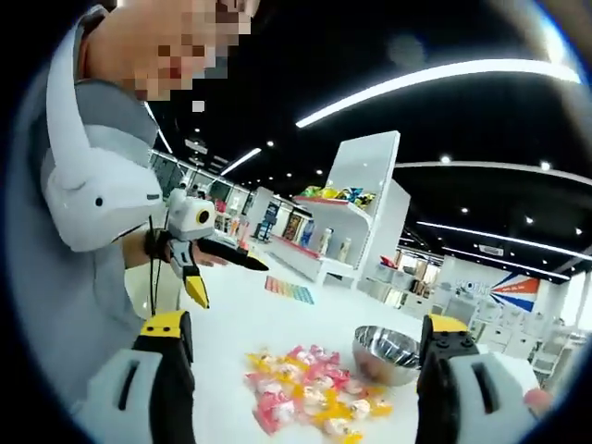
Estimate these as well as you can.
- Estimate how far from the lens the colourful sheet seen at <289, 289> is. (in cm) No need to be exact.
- 81 centimeters.
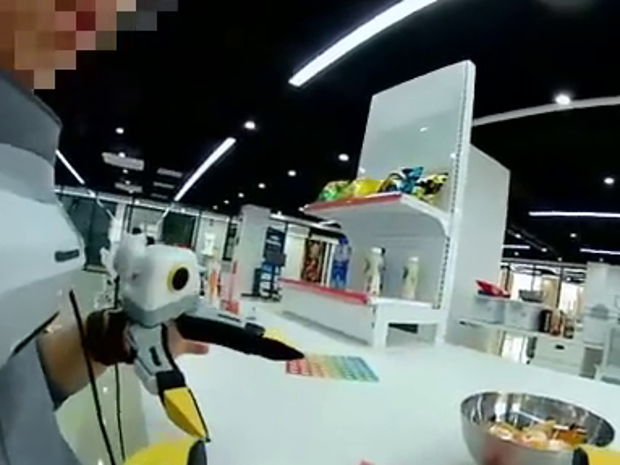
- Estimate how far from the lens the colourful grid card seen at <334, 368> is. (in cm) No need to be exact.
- 76 centimeters.
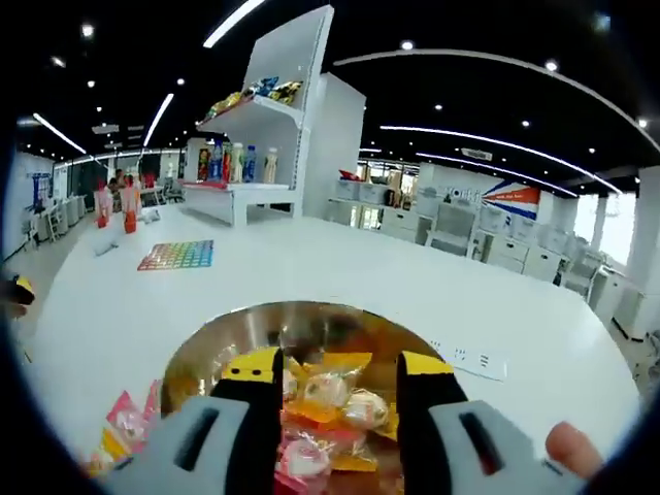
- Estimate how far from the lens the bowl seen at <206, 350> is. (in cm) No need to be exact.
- 14 centimeters.
